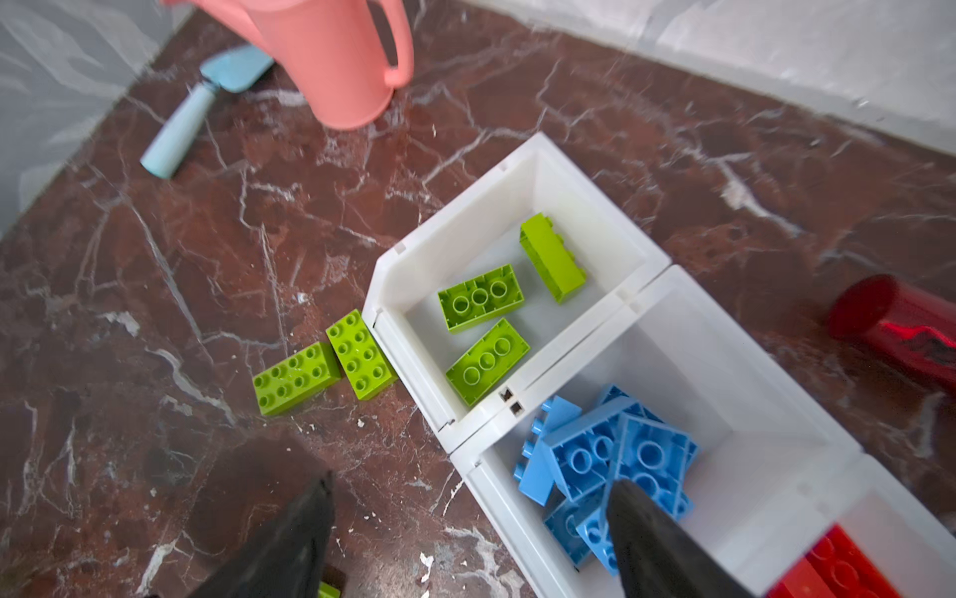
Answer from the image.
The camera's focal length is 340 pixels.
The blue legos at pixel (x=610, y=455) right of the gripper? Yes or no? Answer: yes
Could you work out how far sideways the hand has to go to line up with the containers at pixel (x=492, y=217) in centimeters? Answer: 2.4 cm right, more or less.
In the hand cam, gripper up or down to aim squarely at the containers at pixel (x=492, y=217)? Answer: Shift up, then it points at the containers at pixel (x=492, y=217).
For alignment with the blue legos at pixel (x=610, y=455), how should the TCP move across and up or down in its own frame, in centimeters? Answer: To line the gripper up with the blue legos at pixel (x=610, y=455) in its own frame, it should move 8.9 cm right and 8.0 cm down.
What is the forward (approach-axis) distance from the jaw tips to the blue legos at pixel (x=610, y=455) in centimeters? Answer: 7.9 cm in the pointing direction.
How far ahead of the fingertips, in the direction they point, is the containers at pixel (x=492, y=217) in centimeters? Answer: 20.3 cm more.
